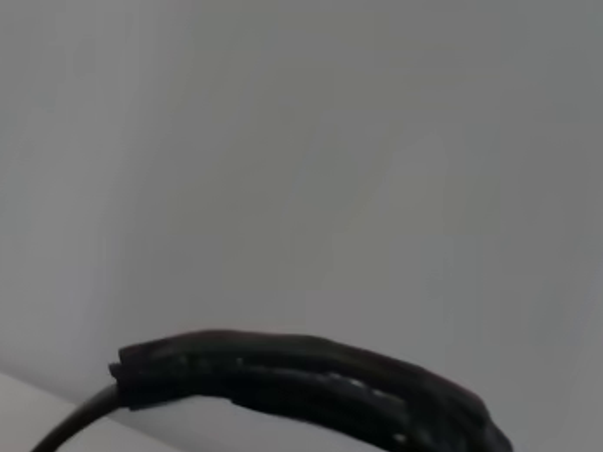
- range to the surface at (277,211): 0.540 m
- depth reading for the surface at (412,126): 0.499 m
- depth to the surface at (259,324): 0.549 m
